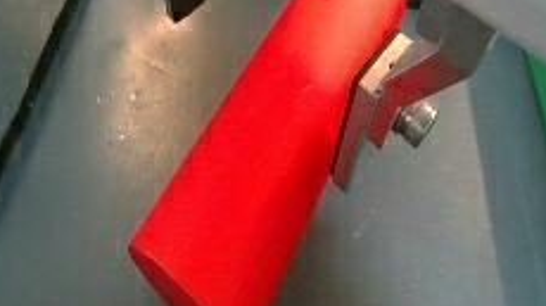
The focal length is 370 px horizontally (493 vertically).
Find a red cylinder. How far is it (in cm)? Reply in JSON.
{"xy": [219, 243], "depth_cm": 11.4}
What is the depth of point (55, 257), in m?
0.164
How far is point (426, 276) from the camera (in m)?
0.156
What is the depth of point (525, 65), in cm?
20.4
